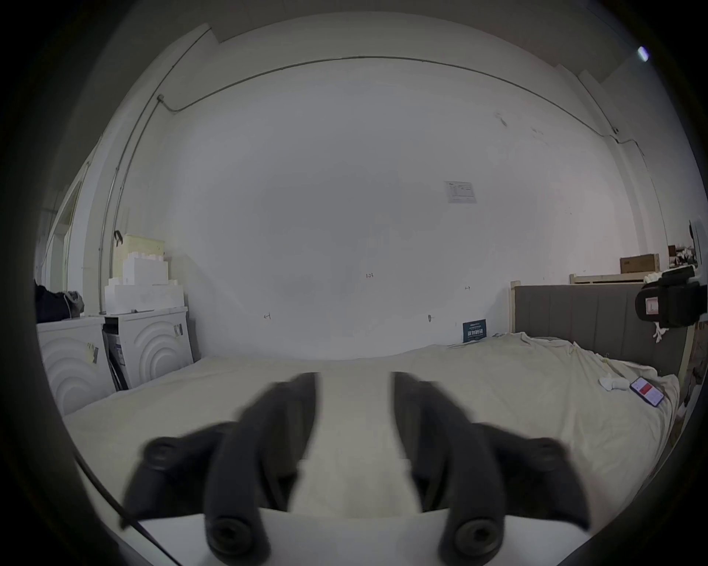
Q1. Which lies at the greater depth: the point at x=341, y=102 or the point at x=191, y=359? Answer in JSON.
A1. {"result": "point at x=341, y=102"}

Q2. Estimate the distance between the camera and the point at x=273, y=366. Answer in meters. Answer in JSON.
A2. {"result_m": 1.01}

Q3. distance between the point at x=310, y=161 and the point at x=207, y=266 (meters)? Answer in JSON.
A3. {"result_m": 1.02}

